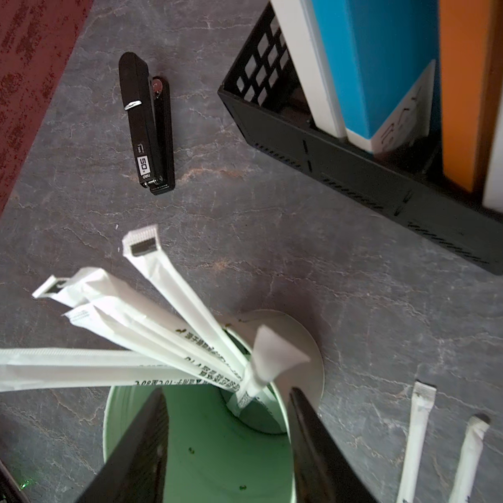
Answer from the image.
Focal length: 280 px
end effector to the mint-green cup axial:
2 inches
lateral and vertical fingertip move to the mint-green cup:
0 inches left; 6 inches down
